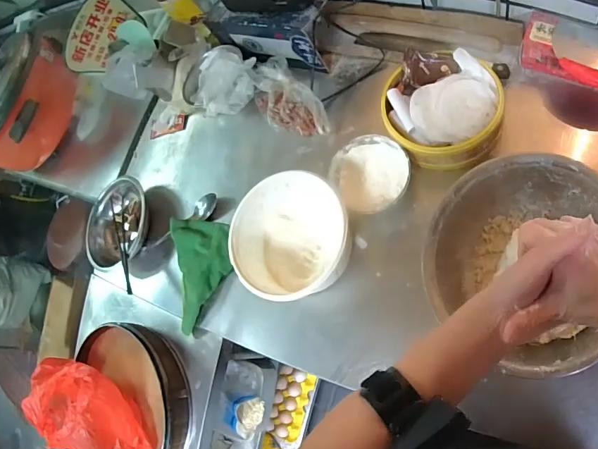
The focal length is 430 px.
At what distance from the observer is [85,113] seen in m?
1.017

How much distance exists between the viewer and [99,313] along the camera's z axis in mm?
848

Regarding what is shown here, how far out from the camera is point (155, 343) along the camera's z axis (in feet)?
2.356

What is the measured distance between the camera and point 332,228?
0.646 m

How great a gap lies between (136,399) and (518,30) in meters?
0.901

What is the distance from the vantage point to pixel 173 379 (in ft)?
2.256

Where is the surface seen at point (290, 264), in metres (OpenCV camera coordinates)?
(-0.013, 0.061, 0.661)

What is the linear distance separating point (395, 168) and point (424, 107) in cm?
9.5

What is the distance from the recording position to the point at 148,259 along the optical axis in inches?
32.71

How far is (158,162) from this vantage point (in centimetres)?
86.5

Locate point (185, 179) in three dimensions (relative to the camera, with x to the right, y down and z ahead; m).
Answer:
(-0.224, -0.090, 0.819)

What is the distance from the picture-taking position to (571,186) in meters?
0.471

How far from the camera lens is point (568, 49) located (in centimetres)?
51.1

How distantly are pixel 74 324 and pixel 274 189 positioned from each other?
62.8cm

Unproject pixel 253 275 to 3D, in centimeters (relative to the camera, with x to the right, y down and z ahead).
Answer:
(-6.6, 7.0, 61.8)

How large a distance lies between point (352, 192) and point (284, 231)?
0.120m
